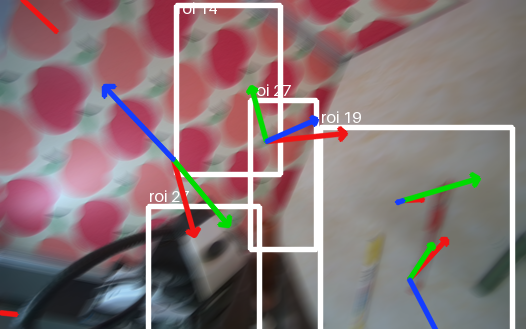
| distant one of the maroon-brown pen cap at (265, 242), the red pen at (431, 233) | the red pen |
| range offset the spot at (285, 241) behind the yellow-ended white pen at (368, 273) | 11.5 in |
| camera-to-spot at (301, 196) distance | 24.2 in |
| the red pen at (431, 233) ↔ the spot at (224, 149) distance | 23.2 in |
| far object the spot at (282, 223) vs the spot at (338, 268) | the spot at (282, 223) |
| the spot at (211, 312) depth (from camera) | 5.9 in |
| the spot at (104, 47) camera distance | 21.5 in |
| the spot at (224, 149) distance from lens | 27.1 in |
